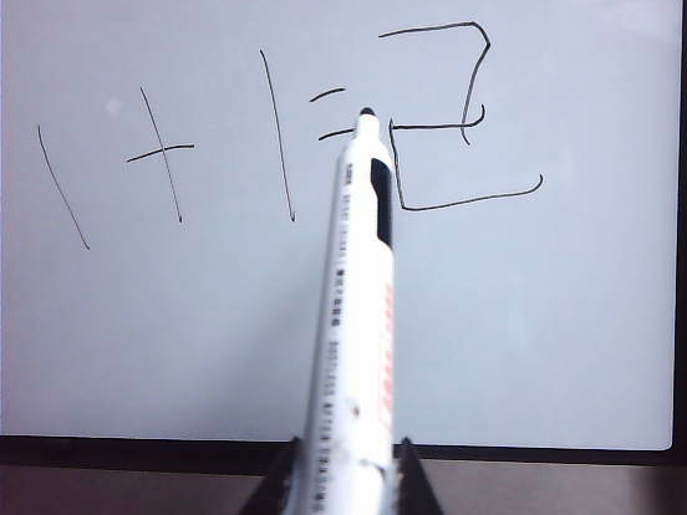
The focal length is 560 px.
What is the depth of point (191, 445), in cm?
57.1
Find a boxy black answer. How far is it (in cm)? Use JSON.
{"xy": [436, 127], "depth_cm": 38.7}
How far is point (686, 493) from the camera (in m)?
0.498
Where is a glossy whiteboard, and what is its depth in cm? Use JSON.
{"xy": [560, 331], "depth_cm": 44.2}
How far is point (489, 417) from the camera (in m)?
0.492
